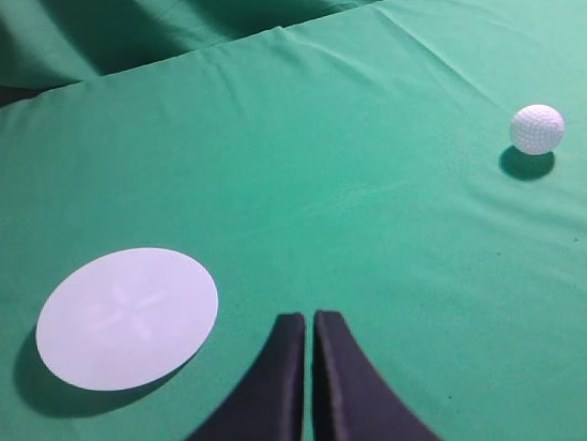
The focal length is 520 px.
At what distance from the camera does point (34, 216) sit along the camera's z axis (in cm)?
47.0

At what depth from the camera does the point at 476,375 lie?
0.301m

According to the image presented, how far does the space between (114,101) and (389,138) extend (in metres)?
0.327

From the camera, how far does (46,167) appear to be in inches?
20.78

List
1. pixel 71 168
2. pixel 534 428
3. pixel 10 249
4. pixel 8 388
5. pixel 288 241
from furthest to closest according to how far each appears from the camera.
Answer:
1. pixel 71 168
2. pixel 10 249
3. pixel 288 241
4. pixel 8 388
5. pixel 534 428

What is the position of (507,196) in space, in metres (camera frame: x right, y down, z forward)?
(0.164, -0.018, 0.402)

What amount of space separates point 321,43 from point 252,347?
433mm

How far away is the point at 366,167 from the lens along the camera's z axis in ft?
1.492

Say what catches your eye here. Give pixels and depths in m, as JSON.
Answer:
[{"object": "plate", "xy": [126, 316], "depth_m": 0.362}]

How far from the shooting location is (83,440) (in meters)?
0.308

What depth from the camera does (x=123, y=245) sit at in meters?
0.427

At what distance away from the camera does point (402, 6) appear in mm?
692

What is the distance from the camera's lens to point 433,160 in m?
0.448

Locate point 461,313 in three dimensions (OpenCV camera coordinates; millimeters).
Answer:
(106, 58, 333)

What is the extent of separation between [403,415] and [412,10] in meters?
0.685

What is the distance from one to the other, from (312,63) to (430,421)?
1.439 ft

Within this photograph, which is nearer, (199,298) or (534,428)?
(534,428)

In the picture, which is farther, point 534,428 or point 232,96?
point 232,96
